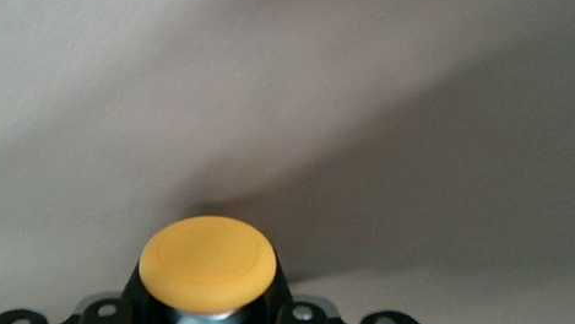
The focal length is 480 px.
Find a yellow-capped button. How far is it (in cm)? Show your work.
Location: (206, 264)
Edges: (139, 265), (276, 265)
Apparent size = 276 - 139 = 137 px
Real size ≈ 3.7 cm
Depth = focal length · real size / apparent size = 480 · 3.7 / 137 = 13.0 cm
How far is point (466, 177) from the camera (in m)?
0.146
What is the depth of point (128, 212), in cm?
16.6
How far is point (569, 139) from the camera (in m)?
0.139
